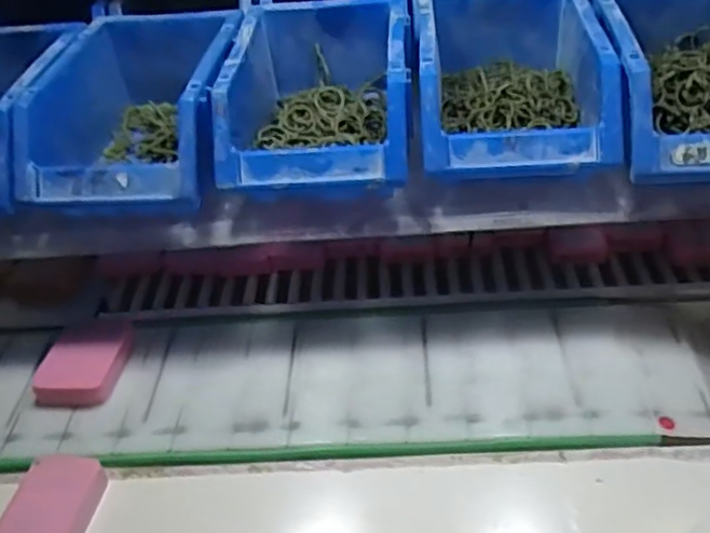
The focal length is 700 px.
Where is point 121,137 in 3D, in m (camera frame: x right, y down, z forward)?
(-0.184, -0.101, 0.551)

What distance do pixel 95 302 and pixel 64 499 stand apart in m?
0.190

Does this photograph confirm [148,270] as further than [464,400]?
Yes

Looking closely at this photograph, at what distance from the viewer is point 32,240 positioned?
1.557 ft

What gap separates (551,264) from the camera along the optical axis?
1.832 feet

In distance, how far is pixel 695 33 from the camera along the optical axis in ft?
1.686

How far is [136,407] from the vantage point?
48.6cm

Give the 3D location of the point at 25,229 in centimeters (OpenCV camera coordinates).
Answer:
(-22.4, -2.5, 48.0)

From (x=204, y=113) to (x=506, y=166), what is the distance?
0.193 meters

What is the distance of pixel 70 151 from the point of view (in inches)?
19.86

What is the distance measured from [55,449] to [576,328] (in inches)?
14.43

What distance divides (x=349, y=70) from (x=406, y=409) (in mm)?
278

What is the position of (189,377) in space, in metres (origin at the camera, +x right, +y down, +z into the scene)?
(-0.118, 0.079, 0.503)

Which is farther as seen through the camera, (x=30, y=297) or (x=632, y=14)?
(x=30, y=297)

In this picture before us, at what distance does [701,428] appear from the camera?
433 millimetres

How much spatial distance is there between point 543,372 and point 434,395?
7.6 cm

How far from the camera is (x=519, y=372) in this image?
473 mm

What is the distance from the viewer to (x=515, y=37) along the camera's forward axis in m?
0.547

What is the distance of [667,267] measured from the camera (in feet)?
1.796

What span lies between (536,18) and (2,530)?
50.3cm

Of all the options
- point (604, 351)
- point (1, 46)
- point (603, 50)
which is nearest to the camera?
point (603, 50)

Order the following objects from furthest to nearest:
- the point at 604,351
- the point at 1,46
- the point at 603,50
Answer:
the point at 1,46
the point at 604,351
the point at 603,50

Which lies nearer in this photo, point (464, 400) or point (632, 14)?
point (464, 400)
